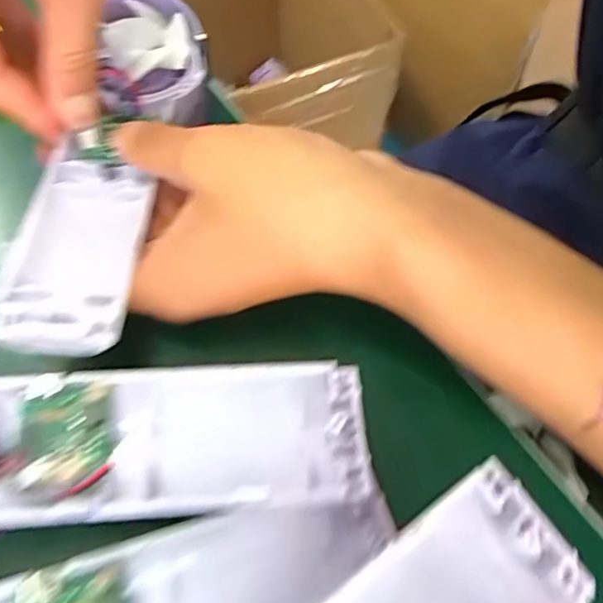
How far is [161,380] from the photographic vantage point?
196mm

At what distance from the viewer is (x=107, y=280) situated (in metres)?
0.214

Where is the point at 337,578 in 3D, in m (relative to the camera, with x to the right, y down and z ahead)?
(0.011, 0.079, 0.187)

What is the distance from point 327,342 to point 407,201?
0.260ft

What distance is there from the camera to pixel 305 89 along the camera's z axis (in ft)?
2.537

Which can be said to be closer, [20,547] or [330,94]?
[20,547]

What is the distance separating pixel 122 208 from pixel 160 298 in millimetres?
50

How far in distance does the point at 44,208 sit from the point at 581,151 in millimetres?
286

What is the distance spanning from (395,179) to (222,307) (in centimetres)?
7.7

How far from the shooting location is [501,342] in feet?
0.619

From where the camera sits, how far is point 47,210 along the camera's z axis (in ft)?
0.730

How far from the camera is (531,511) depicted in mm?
179

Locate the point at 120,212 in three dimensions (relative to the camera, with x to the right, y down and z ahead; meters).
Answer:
(-0.073, -0.038, 0.232)

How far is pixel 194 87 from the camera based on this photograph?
262 millimetres

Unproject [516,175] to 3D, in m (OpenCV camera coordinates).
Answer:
(0.131, -0.080, 0.344)

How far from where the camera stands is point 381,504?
0.198 m

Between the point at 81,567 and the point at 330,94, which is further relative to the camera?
the point at 330,94

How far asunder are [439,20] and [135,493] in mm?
920

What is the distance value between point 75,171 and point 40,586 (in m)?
0.148

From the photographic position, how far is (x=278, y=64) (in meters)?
1.194
